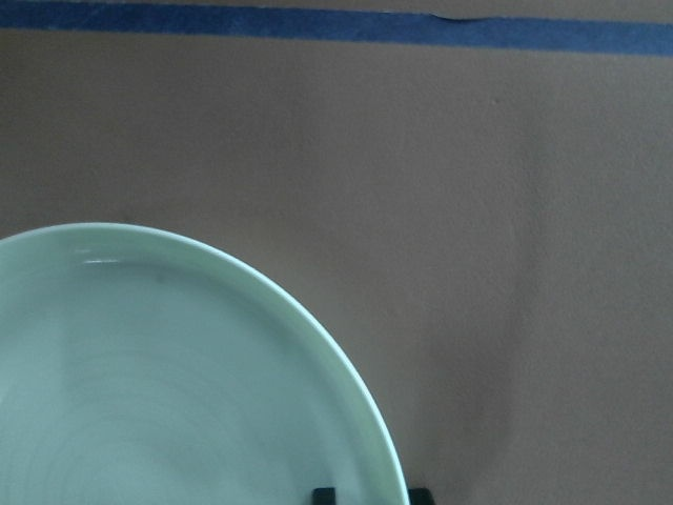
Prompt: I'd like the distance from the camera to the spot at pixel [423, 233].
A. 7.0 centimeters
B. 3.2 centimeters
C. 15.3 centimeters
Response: C

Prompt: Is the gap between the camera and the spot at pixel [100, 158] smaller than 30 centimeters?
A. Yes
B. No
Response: A

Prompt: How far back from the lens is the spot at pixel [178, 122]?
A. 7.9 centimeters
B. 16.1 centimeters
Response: B

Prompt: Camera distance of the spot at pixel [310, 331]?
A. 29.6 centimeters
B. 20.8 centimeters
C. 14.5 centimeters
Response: C

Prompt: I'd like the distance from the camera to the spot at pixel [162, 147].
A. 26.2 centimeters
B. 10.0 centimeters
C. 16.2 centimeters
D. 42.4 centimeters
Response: C

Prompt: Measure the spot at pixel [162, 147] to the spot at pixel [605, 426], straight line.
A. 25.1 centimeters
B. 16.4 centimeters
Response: B

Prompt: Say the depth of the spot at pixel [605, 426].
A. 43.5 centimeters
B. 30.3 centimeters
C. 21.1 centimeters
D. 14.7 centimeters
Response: D

